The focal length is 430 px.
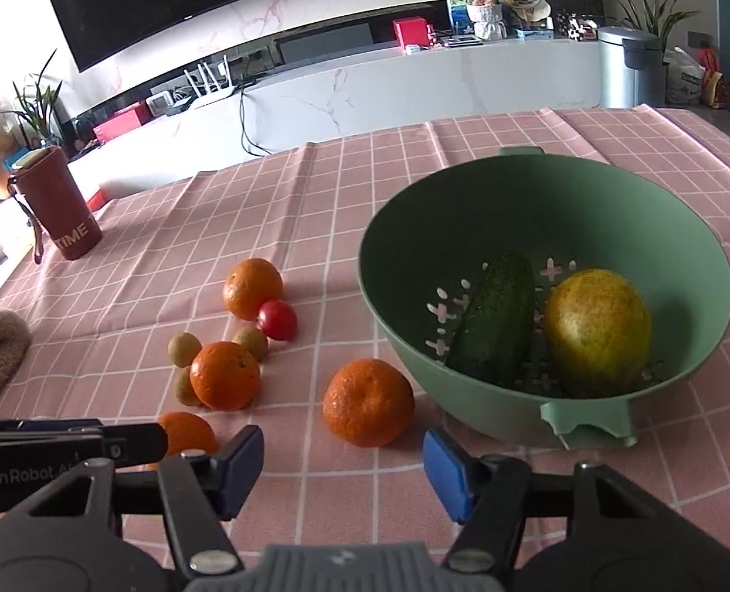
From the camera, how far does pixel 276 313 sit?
292mm

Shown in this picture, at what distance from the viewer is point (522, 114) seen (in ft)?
1.77

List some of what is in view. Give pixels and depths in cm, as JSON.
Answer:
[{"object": "green colander bowl", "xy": [398, 265], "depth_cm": 25.5}, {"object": "cucumber", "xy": [495, 318], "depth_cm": 20.3}, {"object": "yellow pear", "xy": [597, 332], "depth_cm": 18.6}]

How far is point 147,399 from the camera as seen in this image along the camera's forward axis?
286 millimetres

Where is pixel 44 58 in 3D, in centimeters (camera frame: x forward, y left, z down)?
(146.9, 151.5, -120.2)

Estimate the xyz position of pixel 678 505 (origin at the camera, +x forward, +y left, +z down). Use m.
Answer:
(0.157, -0.156, 0.098)

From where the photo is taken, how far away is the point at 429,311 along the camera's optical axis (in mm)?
279

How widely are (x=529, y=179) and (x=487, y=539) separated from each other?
0.26m

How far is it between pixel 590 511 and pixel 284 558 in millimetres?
54

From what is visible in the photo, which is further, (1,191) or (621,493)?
(1,191)

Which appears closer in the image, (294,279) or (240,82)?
(294,279)

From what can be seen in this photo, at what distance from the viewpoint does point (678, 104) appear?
151.7 cm

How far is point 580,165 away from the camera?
0.25 metres

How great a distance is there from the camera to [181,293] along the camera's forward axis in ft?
1.24

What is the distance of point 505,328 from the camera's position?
200mm

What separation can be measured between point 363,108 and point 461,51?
0.45 metres

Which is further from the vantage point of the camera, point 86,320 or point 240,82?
point 240,82

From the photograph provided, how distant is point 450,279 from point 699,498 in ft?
0.69
